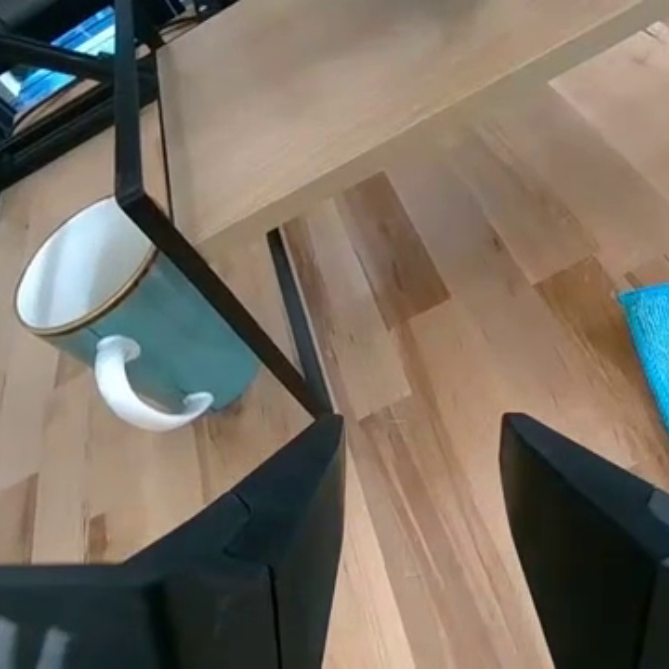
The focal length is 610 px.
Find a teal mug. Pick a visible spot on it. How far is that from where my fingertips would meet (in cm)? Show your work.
Where the fingertips would meet: pixel (432, 439), depth ≈ 10.9 cm
Teal mug: pixel (108, 303), depth ≈ 29.0 cm
Forward = object depth − fingertip depth = 29.0 − 10.9 = 18.1 cm
Right of the fingertips ≈ -13.8 cm
Down from the fingertips ≈ -3.4 cm
Straight-line distance = √(forward² + right² + down²) = √(18.1² + (-13.8)² + (-3.4)²) = 23.0 cm
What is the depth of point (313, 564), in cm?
7.3
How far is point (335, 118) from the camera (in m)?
0.250
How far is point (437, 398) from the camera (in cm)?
33.1
